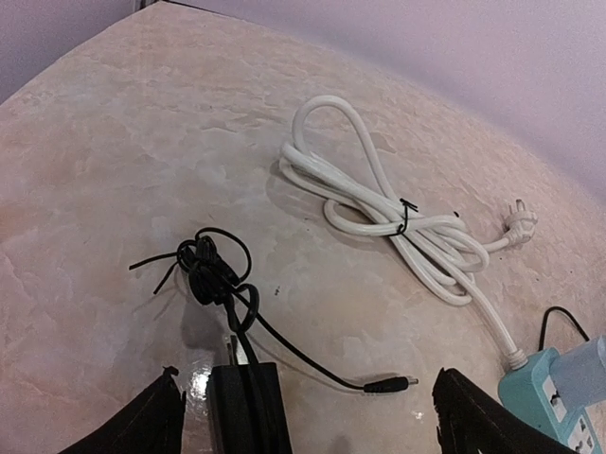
fingertip-to-plug at (521,222) distance = 289 mm
gripper-frame up/down to the small black adapter at (244,394) = down by 20 mm
the small black adapter at (244,394) sideways correction = left by 24 mm
the small black adapter at (244,394) along-axis offset from the gripper tips = 13 mm
